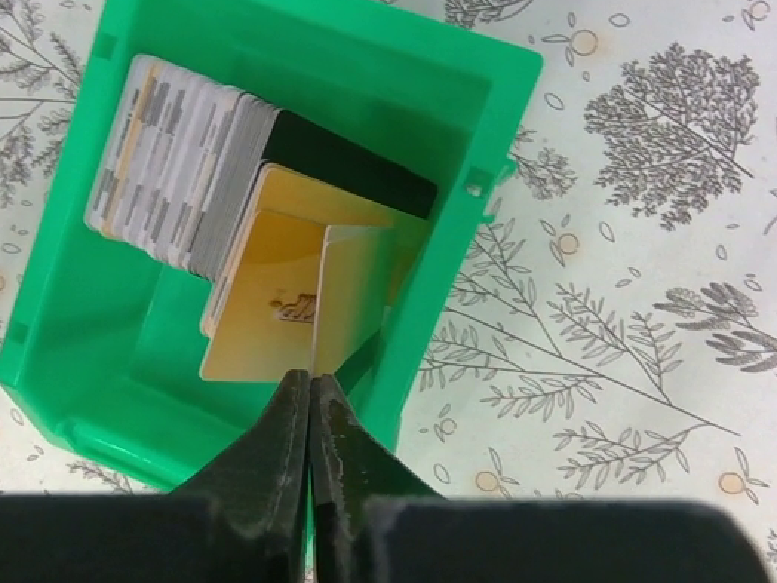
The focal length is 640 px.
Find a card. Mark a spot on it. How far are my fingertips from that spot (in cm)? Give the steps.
Where the fingertips would meet: pixel (311, 384), depth ≈ 14.9 cm
Card: pixel (263, 341), depth ≈ 20.0 cm
Ahead = object depth - fingertip depth = 20.0 - 14.9 = 5.1 cm
Right of the fingertips ≈ -1.5 cm
Down from the fingertips ≈ -0.7 cm
Total distance = √(ahead² + right² + down²) = √(5.1² + (-1.5)² + (-0.7)²) = 5.4 cm
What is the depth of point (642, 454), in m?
0.240
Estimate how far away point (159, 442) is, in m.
0.236
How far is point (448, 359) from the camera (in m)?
0.250
